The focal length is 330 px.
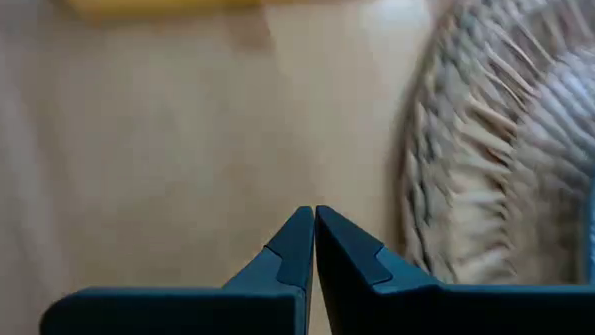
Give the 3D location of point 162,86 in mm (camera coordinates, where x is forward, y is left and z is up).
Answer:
(113, 47, 28)

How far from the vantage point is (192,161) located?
0.113 metres

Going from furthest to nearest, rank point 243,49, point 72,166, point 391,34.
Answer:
1. point 391,34
2. point 243,49
3. point 72,166

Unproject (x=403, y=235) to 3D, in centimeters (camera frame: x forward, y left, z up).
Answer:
(14.3, -4.6, -3.0)

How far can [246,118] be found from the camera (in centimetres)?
12.2

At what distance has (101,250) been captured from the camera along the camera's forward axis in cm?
9.9

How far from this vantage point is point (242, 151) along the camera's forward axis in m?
0.120

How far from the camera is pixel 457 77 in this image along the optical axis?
165 mm

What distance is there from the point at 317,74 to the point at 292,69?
1.1cm

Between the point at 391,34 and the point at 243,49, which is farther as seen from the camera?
the point at 391,34

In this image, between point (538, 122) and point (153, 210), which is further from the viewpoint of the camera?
point (538, 122)

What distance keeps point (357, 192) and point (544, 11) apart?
169mm

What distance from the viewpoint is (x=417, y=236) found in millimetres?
141

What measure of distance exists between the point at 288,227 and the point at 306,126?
0.055 m

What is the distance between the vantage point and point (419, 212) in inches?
5.65

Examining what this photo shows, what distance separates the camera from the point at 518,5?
18.7 centimetres

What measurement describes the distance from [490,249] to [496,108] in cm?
7.3

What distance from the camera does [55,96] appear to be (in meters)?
0.104

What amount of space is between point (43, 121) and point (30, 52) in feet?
0.077

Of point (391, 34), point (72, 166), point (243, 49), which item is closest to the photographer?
point (72, 166)

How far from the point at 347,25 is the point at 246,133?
2.77 inches

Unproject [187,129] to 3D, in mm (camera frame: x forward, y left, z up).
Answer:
(114, 39, 13)

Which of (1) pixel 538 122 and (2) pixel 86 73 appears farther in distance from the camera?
(1) pixel 538 122
